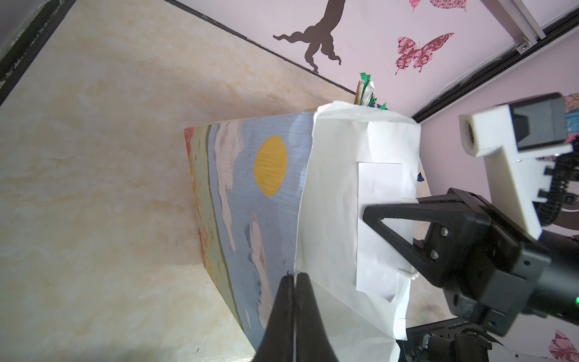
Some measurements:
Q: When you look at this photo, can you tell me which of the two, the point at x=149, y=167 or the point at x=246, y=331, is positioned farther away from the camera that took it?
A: the point at x=149, y=167
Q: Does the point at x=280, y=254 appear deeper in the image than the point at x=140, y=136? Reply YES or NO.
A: NO
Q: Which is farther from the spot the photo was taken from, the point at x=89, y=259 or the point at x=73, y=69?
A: the point at x=73, y=69
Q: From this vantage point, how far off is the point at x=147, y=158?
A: 0.360 m
